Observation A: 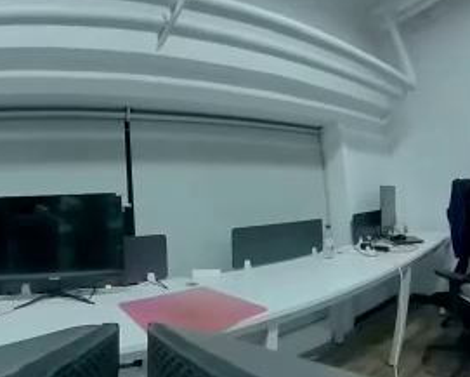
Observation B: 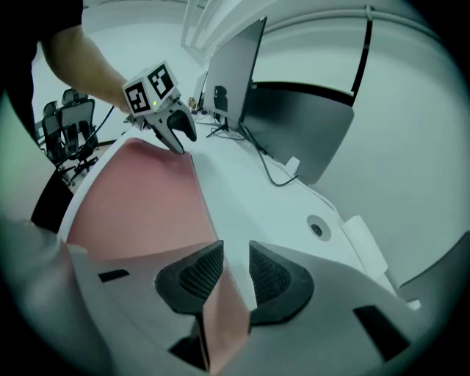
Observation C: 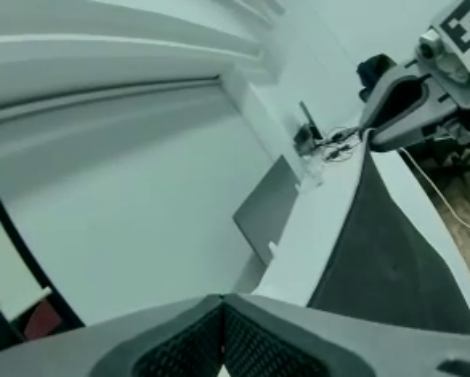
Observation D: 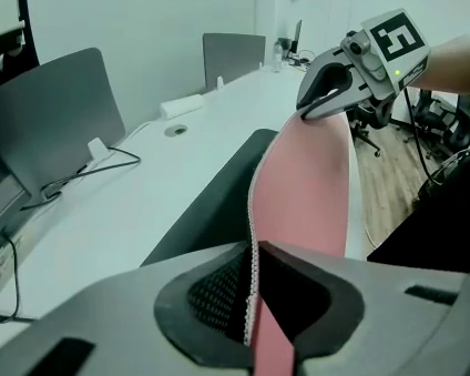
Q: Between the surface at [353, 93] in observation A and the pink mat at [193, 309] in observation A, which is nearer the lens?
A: the pink mat at [193, 309] in observation A
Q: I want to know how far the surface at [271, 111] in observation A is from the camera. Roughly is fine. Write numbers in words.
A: two hundred one centimetres
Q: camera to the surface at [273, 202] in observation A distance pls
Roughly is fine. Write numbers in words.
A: two hundred eleven centimetres
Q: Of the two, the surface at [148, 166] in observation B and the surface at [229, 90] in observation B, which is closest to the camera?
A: the surface at [148, 166] in observation B
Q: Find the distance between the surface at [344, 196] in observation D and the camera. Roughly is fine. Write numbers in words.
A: twenty-five centimetres
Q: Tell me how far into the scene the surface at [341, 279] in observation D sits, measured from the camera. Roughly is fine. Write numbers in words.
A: six centimetres
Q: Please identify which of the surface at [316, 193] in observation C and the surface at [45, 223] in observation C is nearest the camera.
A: the surface at [45, 223] in observation C
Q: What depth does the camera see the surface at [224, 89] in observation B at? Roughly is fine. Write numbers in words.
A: thirty-seven centimetres
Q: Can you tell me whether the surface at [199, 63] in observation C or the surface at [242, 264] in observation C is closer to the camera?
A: the surface at [242, 264] in observation C
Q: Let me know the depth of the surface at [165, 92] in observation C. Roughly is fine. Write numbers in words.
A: one hundred thirty-three centimetres
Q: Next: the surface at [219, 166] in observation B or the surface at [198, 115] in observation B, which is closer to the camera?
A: the surface at [219, 166] in observation B
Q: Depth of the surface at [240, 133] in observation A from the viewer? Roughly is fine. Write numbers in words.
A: two hundred centimetres
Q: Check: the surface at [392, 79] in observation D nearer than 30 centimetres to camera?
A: yep
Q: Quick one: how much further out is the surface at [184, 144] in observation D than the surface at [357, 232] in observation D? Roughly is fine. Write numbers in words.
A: seventeen centimetres
